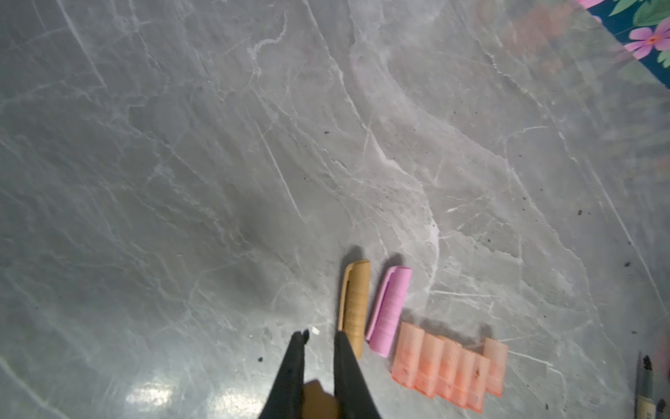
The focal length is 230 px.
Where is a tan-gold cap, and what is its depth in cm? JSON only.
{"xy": [356, 308], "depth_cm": 15.0}
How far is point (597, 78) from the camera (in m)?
0.282
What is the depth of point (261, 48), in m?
0.154
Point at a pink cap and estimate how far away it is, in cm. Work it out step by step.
Location: (387, 308)
Edge pixels: (373, 305), (400, 313)
Apparent size = sqrt((400 - 373)**2 + (313 - 305)**2) = 28 px
Real size ~ 1.8 cm
Distance from the camera = focal length * real size / apparent size = 230 * 1.8 / 28 = 14.8 cm
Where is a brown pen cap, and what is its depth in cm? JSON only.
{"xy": [319, 395], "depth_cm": 7.2}
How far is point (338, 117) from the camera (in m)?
0.168
